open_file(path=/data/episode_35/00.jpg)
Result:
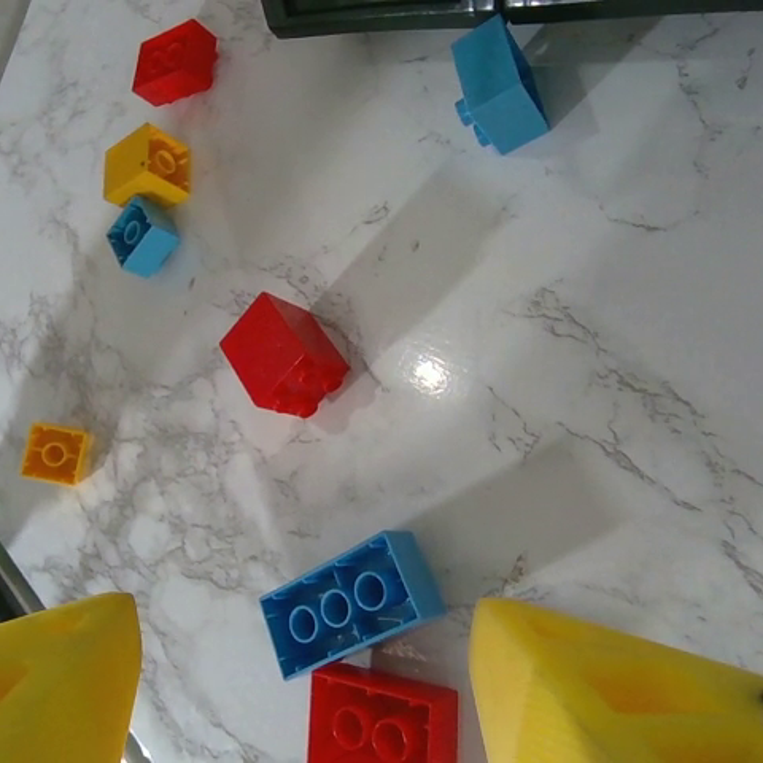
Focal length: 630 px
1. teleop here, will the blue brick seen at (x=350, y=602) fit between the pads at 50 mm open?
Yes.
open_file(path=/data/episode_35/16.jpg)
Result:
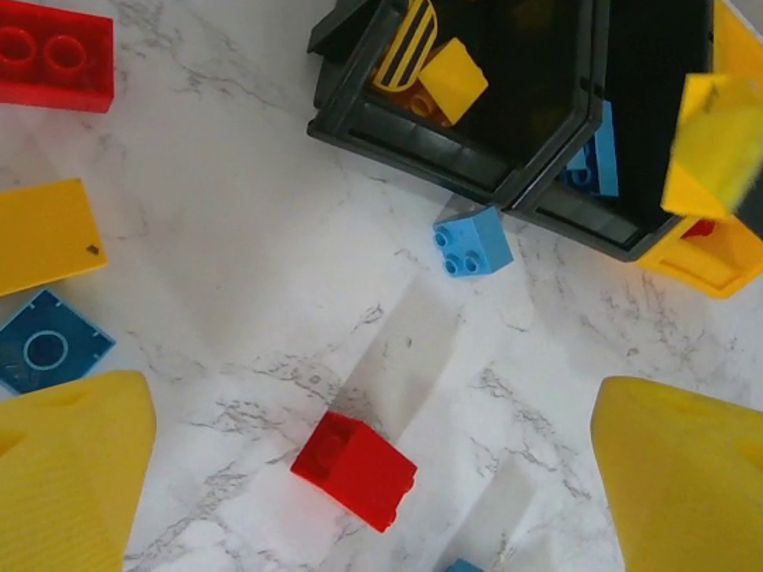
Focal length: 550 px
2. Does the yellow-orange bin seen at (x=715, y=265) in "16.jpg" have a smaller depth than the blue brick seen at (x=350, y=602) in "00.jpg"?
No.
